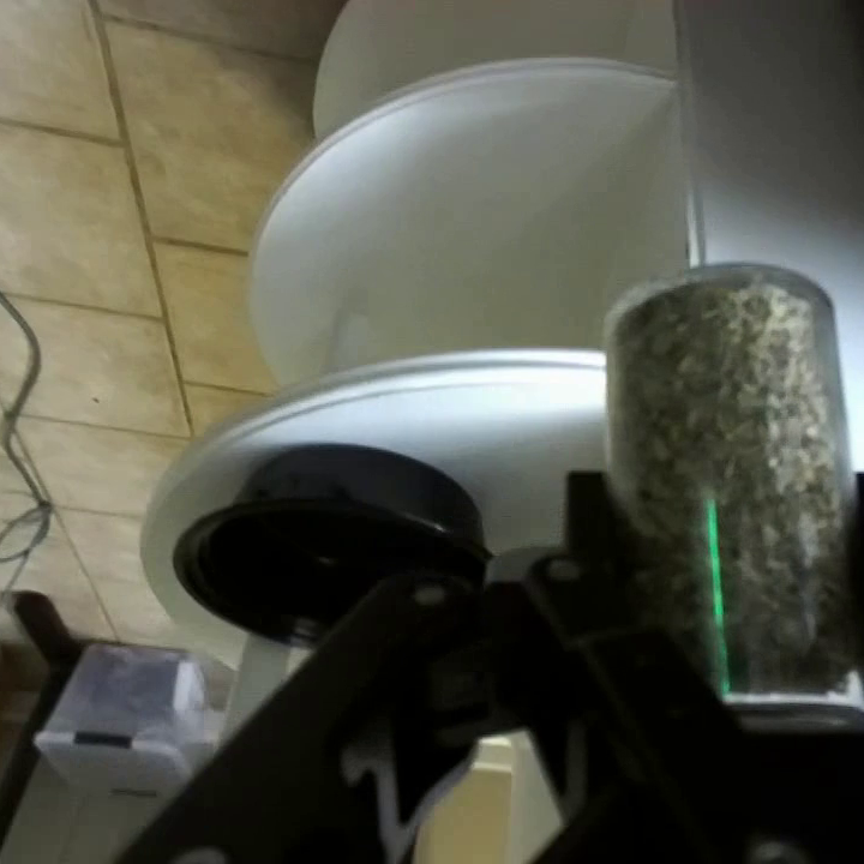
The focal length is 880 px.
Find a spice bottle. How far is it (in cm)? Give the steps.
Location: (731, 396)
Endpoints: (713, 266), (749, 696)
Size in the image = sqrt((749 - 713)**2 + (696 - 266)**2) = 432 px
True size ~ 7.4 cm
Distance from the camera = focal length * true size / size in the image = 880 * 7.4 / 432 = 15.1 cm
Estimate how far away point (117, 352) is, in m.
1.367
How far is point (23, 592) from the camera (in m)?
2.099
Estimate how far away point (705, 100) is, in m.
0.573
